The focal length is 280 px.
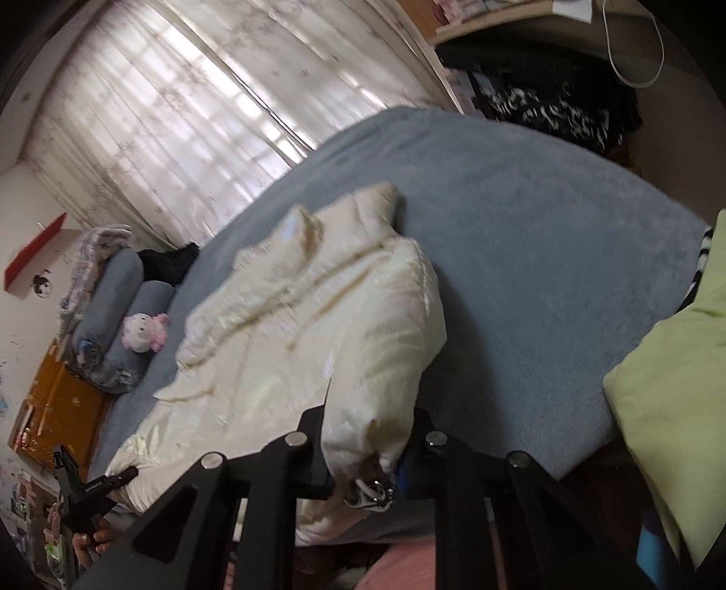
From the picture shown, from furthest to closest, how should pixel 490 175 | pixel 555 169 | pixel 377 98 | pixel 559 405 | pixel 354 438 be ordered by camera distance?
pixel 377 98, pixel 490 175, pixel 555 169, pixel 559 405, pixel 354 438

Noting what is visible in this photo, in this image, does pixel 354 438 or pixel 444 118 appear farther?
pixel 444 118

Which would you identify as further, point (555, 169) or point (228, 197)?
point (228, 197)

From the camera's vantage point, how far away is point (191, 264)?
53.07 inches

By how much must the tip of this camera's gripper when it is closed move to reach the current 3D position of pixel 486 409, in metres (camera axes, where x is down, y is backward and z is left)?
(0.036, -0.057, -0.091)

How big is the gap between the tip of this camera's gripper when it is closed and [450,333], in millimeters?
142

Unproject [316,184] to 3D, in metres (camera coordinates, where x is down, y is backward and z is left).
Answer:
(-0.420, -0.842, 0.158)

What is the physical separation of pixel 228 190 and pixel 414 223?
1440 mm

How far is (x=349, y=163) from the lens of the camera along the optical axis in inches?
31.39

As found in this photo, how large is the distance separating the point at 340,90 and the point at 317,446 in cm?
156.9

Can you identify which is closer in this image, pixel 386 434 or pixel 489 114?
pixel 386 434

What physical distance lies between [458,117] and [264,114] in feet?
3.534

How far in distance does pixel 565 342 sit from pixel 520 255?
111mm

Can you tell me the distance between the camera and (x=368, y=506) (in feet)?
0.259

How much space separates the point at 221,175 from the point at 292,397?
1.564m

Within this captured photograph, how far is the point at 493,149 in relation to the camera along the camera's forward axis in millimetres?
413

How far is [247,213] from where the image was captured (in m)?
1.212

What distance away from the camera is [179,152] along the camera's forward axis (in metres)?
1.144

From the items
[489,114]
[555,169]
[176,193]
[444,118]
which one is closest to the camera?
[555,169]

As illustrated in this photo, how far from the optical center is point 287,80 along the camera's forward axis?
99.9 centimetres

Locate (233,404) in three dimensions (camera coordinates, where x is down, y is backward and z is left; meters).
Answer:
(0.122, -0.328, 0.173)

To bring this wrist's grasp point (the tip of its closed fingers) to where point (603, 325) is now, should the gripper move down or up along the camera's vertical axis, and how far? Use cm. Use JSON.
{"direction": "up", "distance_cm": 2.6}

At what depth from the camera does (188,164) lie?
121.2cm

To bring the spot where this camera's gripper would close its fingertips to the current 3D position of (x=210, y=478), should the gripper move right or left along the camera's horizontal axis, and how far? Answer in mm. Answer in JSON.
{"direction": "left", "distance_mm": 43}

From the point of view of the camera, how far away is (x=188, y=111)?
99.0cm

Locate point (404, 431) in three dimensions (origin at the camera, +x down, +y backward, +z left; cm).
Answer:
(3.6, -7.9, -1.2)

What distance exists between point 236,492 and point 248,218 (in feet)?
4.200
